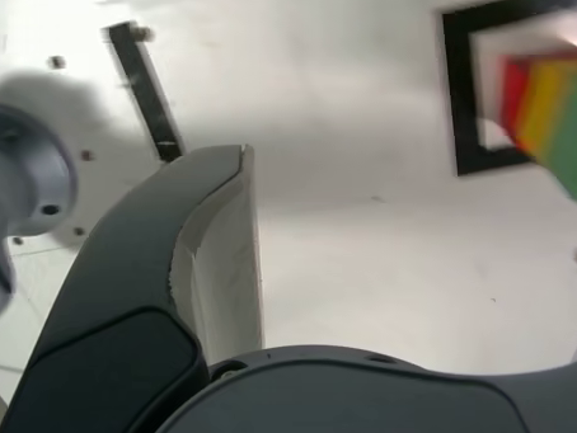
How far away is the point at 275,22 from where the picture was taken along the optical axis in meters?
0.284

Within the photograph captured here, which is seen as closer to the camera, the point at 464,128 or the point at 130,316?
the point at 130,316

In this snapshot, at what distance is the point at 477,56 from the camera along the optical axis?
287 mm

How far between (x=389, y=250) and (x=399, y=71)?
0.131 m

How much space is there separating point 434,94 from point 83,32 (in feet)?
0.714

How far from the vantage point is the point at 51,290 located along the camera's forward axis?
41.6cm

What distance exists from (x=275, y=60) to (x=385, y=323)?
22.4 cm

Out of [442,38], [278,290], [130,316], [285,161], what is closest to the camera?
[130,316]

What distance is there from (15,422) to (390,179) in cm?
29.5

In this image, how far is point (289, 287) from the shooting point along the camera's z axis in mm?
391

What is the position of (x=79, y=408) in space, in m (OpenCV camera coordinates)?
(-0.026, 0.024, 0.061)

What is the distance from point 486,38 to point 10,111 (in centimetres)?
30.3

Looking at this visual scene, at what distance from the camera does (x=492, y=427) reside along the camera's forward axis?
0.178 feet

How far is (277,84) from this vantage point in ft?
0.996

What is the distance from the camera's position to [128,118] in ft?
1.060

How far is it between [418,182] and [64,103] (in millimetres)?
243

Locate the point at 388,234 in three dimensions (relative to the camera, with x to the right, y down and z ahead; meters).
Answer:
(0.069, 0.012, 0.357)

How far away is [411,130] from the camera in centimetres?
31.4

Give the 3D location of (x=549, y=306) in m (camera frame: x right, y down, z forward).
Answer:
(0.190, 0.066, 0.380)

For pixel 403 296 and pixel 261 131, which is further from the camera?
pixel 403 296

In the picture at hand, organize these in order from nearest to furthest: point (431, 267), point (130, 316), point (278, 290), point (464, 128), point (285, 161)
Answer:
point (130, 316), point (464, 128), point (285, 161), point (431, 267), point (278, 290)

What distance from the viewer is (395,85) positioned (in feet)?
0.982
